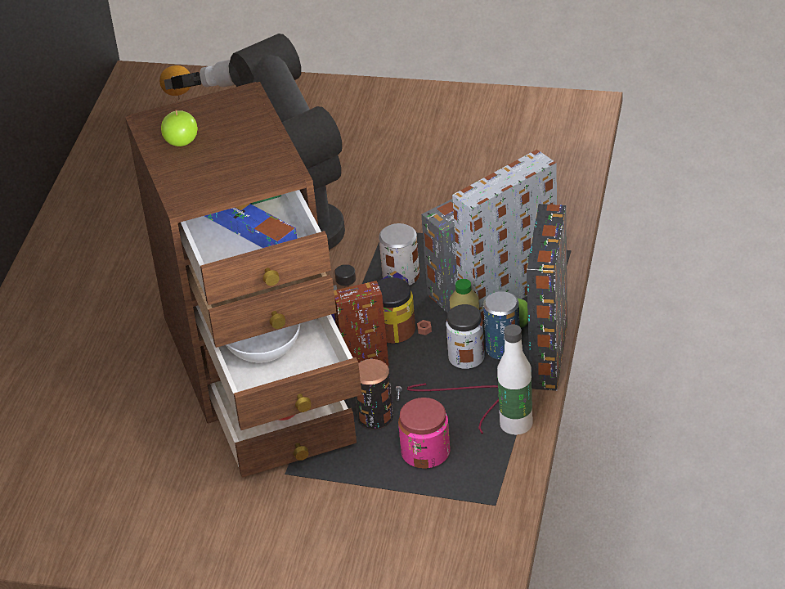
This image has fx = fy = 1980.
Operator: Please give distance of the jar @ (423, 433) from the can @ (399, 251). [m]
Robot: 0.49 meters.
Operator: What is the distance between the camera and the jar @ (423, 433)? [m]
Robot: 3.48 meters.
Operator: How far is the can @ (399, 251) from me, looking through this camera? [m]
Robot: 3.84 meters.
